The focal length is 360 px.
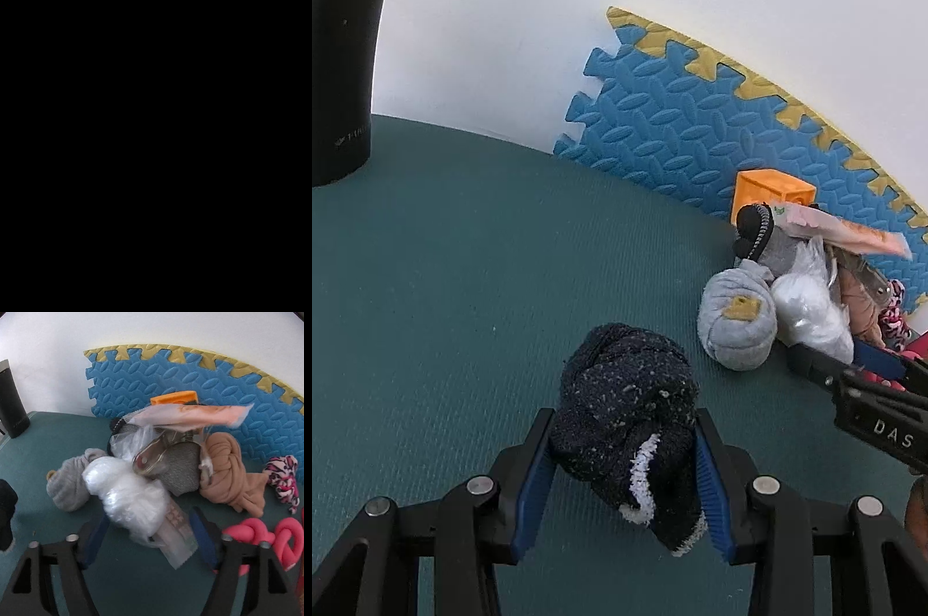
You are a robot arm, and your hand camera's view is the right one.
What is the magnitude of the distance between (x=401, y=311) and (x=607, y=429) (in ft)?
0.361

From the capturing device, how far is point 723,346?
0.171 meters

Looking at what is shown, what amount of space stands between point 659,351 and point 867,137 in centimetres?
36.3

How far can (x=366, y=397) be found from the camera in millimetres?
110

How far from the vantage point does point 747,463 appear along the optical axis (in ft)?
0.270

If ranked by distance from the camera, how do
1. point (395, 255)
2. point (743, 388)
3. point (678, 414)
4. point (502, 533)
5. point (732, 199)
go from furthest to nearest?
1. point (732, 199)
2. point (743, 388)
3. point (395, 255)
4. point (678, 414)
5. point (502, 533)

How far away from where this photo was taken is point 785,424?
182 millimetres

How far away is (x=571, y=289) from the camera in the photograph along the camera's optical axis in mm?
183

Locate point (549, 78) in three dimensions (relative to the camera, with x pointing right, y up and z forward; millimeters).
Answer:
(-61, 198, 258)

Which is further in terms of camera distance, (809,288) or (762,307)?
(809,288)

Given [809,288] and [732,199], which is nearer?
[809,288]

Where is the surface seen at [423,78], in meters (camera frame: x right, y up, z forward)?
(-0.185, 0.218, 0.248)

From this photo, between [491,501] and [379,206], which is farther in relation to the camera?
[379,206]

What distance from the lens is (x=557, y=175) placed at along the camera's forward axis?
0.796 ft

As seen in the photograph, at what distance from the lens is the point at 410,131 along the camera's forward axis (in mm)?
217

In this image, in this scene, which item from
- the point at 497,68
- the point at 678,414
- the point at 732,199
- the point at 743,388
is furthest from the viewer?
the point at 732,199

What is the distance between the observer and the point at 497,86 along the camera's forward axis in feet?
0.859

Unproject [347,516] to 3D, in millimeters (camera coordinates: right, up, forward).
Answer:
(-96, -71, 81)

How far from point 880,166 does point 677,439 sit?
1.219 ft

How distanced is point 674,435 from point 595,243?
0.465 ft

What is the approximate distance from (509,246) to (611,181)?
116mm

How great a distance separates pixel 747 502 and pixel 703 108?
0.299 metres

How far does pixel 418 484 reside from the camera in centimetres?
10.1
